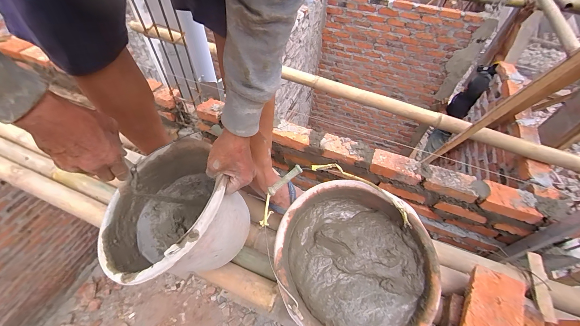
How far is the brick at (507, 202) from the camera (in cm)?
72.7
